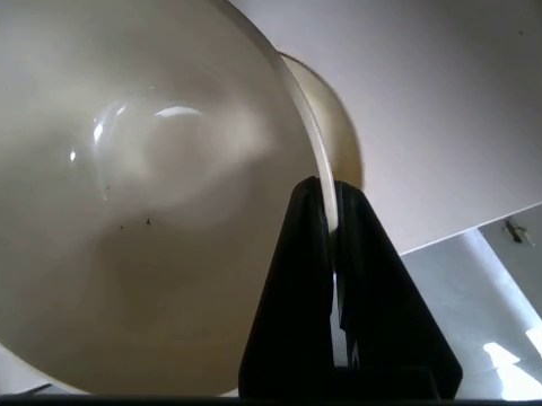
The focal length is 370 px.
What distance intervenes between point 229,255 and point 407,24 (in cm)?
15.4

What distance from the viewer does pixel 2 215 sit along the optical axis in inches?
7.05

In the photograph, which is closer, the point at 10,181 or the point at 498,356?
the point at 10,181

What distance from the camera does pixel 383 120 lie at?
0.19 meters

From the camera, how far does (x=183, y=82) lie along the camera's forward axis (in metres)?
0.18

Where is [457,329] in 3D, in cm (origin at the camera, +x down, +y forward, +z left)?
(19.4, 54.2, -28.4)

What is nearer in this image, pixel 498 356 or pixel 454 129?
pixel 454 129

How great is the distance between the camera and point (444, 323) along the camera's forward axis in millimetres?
549

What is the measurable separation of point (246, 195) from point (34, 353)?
0.373 ft

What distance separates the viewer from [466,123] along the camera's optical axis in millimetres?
181

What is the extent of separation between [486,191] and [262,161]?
11.4cm

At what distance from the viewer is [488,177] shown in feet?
0.59

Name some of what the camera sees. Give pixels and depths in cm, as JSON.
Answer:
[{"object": "cream bowl", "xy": [110, 193], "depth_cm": 20.4}]

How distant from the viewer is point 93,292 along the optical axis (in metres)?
0.19

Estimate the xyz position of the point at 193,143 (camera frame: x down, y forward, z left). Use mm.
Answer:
(-31, 197, 40)

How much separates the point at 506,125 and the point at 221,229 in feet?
0.51

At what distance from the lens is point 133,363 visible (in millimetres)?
171
